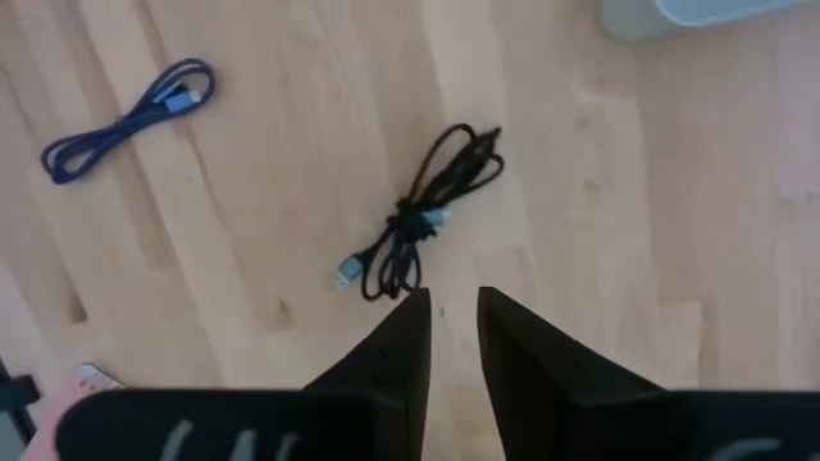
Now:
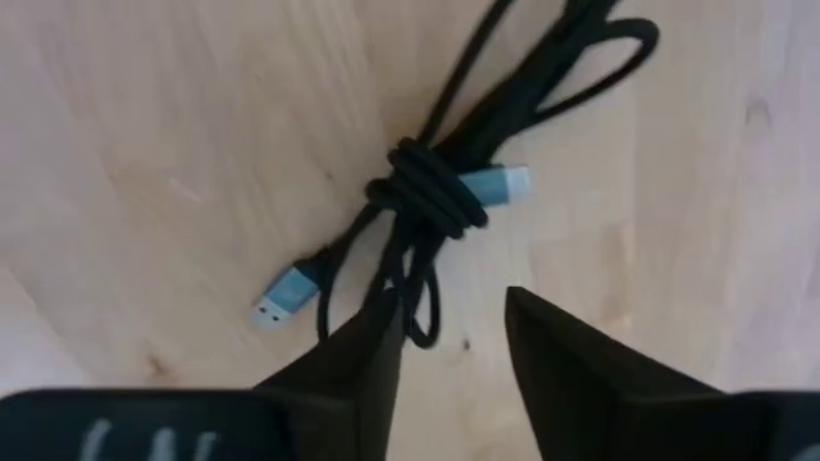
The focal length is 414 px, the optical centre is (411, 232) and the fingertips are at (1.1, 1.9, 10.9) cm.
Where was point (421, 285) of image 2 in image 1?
[406, 259]
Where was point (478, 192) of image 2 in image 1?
[430, 220]
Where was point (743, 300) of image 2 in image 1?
[615, 296]
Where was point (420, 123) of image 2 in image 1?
[409, 189]
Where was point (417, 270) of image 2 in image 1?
[407, 254]
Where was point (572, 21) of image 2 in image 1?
[466, 150]
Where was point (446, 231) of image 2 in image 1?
[419, 237]
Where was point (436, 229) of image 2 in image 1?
[415, 236]
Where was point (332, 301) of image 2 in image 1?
[368, 277]
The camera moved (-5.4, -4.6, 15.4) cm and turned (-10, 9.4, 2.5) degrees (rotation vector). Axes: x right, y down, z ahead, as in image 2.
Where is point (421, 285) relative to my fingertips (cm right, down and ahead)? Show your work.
Match in image 1: (406, 259)
Lens distortion: small
Corrected for the turn = (406, 259) rotated by (10, -9.4, -2.5) degrees = (337, 188)
Shift in y = 188 - 285 = -97 px
Pixels from centre = 188 - 232 = -44 px
Depth = (focal length × move down - pixels from centre × move ahead) / shift = (414 × (-4.6) - (-44) × 15.4) / (-97) = (-1904.4 - (-677.6)) / (-97) = -1226.8 / (-97) = 12.6 cm
Right of the camera = (x - centre x) × depth / focal length = (421 - 411) × 12.6 / 414 = 0.3 cm
Down from the camera = (y - centre y) × depth / focal length = (285 - 232) × 12.6 / 414 = 1.6 cm
From the fingertips = (right, down, depth) - fingertips = (0.3, 1.6, 12.6) - (1.1, 1.9, 10.9) = (-0.8, -0.3, 1.7) cm
Between the fingers? no
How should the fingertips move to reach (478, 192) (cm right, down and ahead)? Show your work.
Match in image 1: (430, 220)
Lens distortion: small
Corrected for the turn = (430, 220) rotated by (10, -9.4, -2.5) degrees = (359, 147)
Shift in x = 359 - 478 = -119 px
Pixels from centre = 359 - 411 = -52 px
Depth = (focal length × move right - pixels from centre × move ahead) / shift = (414 × (-5.4) - (-52) × 15.4) / (-119) = (-2235.6 - (-800.8)) / (-119) = -1434.8 / (-119) = 12.1 cm
Right of the camera = (x - centre x) × depth / focal length = (478 - 411) × 12.1 / 414 = 2.0 cm
Down from the camera = (y - centre y) × depth / focal length = (192 - 232) × 12.1 / 414 = -1.2 cm
From the fingertips = (right, down, depth) - fingertips = (2.0, -1.2, 12.1) - (1.1, 1.9, 10.9) = (0.9, -3.1, 1.2) cm
Between the fingers? no
